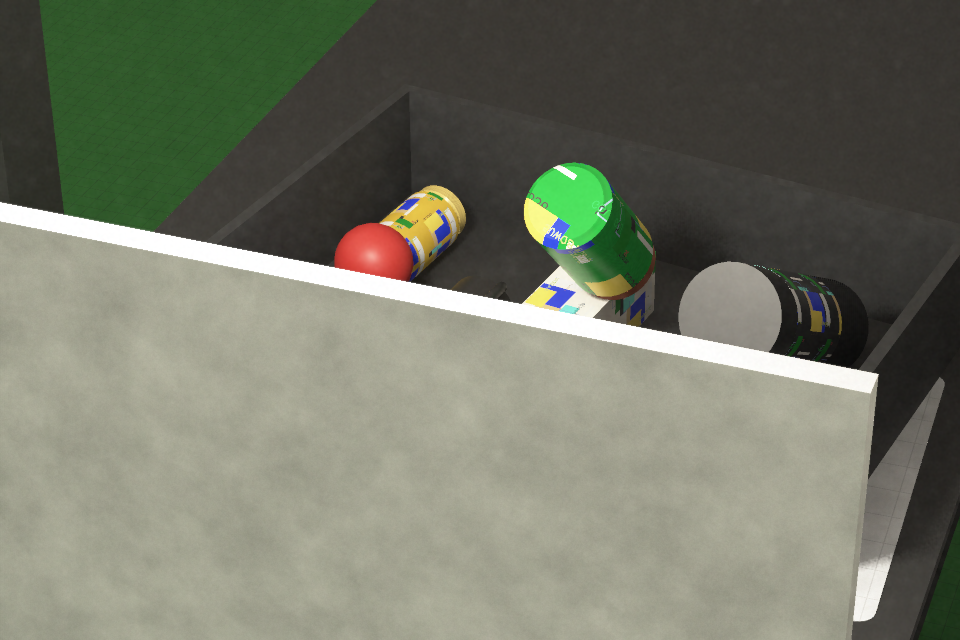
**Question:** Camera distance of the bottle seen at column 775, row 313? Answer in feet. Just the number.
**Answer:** 6

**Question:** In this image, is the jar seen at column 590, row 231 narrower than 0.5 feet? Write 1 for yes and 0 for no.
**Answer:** 1

